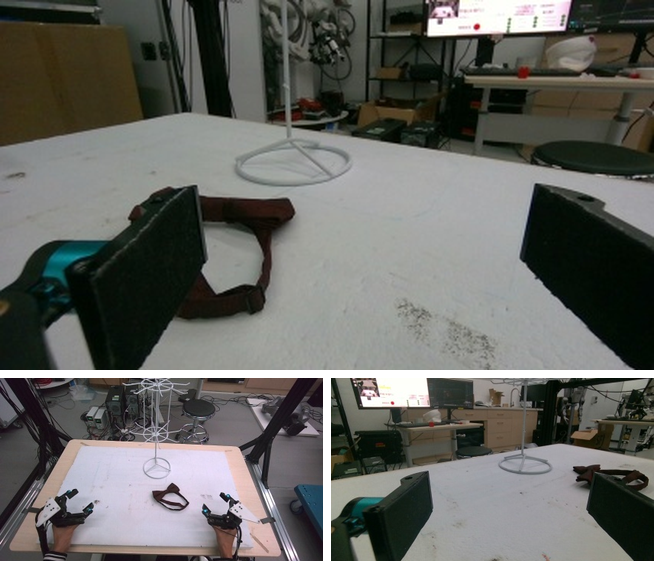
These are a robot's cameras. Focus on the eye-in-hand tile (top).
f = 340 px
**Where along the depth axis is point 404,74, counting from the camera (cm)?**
322.0

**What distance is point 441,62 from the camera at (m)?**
3.035

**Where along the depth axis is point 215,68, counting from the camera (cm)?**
162.1

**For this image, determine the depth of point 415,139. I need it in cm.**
184.5

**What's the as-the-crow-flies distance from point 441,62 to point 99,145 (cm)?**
308.6

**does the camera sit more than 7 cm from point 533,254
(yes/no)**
yes

